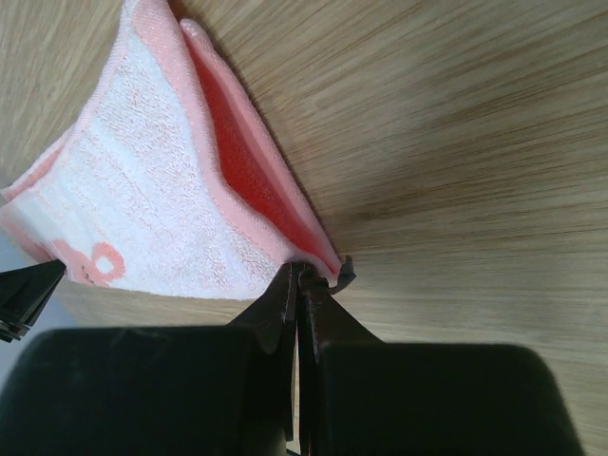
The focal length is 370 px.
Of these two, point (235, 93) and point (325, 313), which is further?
point (235, 93)

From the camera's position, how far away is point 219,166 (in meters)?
0.139

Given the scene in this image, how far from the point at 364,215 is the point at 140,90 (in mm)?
105

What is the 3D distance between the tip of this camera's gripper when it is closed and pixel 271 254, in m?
0.014

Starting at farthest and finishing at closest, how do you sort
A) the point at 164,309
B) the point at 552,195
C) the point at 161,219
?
the point at 164,309 → the point at 161,219 → the point at 552,195

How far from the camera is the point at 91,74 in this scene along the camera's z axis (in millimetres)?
183

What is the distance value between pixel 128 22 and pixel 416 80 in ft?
0.340

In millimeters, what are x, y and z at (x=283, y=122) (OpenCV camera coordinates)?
(-7, -36, 126)

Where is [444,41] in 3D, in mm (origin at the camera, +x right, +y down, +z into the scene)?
(32, -42, 84)

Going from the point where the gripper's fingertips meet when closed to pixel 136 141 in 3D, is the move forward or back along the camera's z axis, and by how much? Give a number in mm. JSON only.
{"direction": "forward", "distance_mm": 25}

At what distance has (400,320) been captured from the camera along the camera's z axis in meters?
0.146

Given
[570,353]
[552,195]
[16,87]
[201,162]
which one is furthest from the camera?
[16,87]

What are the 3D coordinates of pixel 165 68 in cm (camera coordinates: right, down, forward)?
(-5.0, -5.7, 13.2)

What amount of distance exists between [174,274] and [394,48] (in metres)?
0.192

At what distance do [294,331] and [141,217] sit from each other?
169 millimetres

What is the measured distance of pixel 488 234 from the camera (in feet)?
0.340

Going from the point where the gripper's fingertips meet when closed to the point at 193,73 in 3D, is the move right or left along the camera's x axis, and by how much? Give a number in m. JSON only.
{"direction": "left", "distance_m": 0.035}

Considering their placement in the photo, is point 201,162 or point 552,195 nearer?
point 552,195

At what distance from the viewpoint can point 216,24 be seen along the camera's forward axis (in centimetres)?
12.0

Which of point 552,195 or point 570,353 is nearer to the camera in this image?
point 552,195

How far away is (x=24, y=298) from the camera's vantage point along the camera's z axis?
0.412 meters

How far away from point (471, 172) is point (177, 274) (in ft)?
0.615

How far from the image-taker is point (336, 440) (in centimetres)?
3.0

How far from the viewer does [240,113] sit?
0.427 ft

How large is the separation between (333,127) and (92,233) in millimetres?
255

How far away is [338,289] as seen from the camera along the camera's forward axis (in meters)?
0.151

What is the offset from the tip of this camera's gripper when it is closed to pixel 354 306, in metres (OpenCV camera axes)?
(0.024, 0.016, 0.009)
